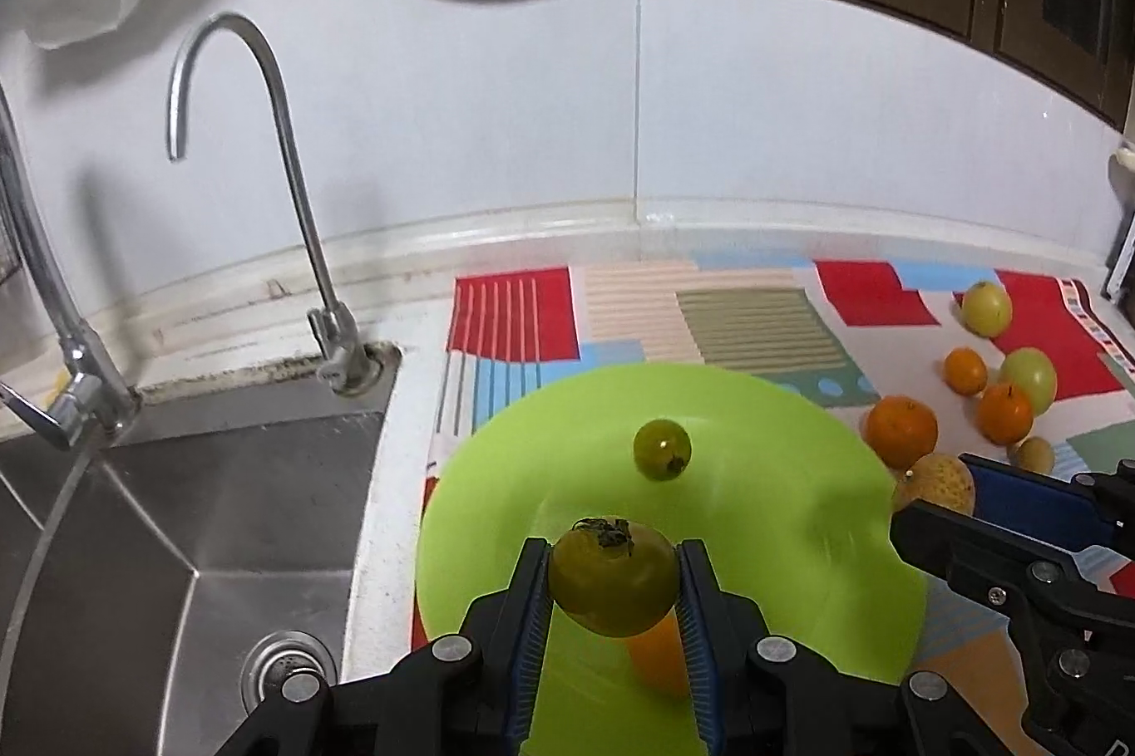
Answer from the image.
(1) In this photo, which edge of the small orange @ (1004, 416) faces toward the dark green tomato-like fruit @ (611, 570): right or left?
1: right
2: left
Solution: 2
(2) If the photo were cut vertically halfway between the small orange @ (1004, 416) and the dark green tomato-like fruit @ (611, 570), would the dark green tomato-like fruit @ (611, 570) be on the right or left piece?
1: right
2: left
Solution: 2
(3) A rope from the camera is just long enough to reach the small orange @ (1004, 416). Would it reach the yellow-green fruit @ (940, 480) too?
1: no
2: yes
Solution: 2
